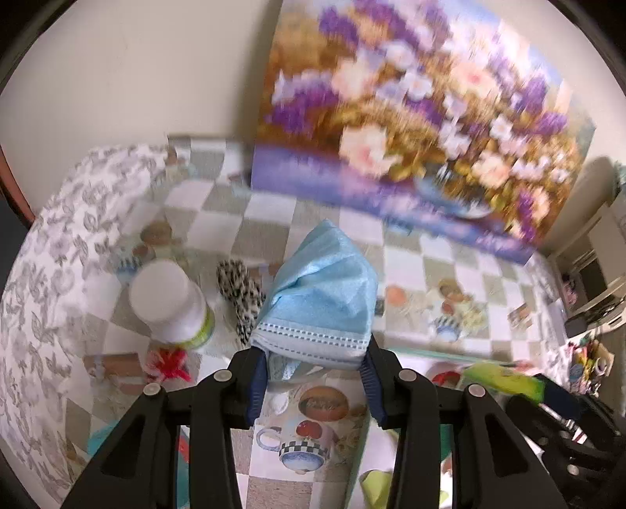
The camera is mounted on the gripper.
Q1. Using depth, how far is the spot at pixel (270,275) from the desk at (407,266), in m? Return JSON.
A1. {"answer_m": 0.190}

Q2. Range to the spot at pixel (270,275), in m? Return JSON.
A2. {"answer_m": 0.280}

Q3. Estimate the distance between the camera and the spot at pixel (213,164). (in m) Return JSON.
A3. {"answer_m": 0.348}

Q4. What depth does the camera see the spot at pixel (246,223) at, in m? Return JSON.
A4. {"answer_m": 0.310}

